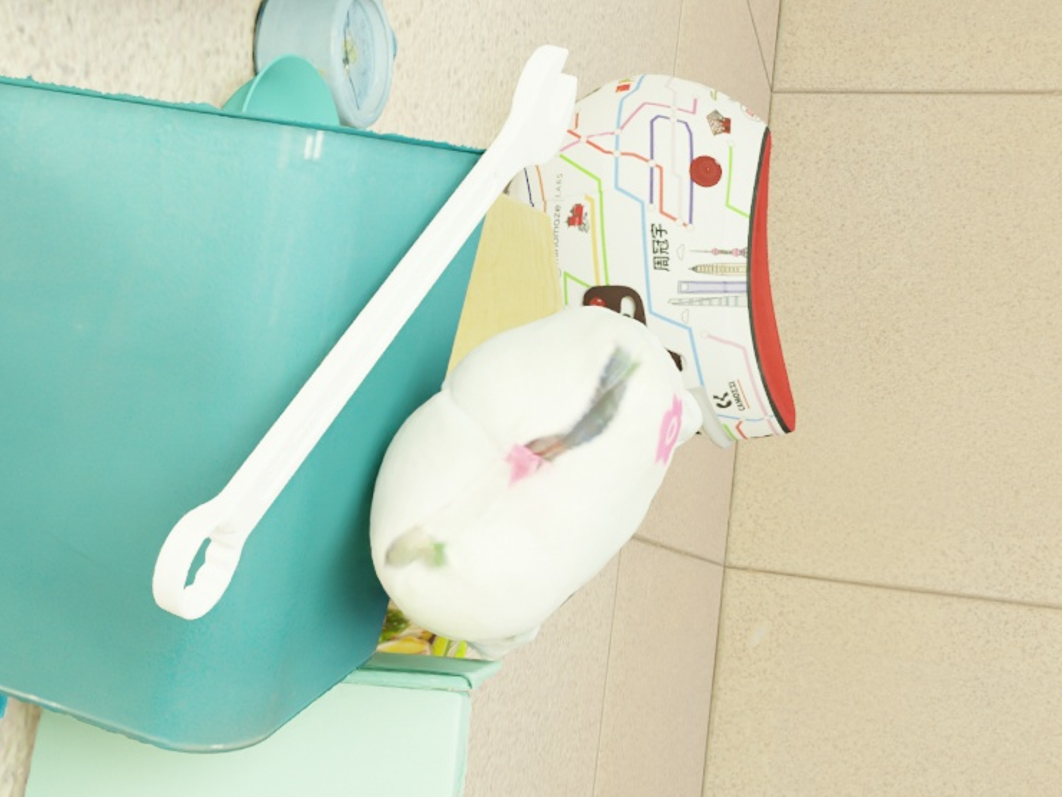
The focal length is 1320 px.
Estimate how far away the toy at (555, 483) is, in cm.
50.9
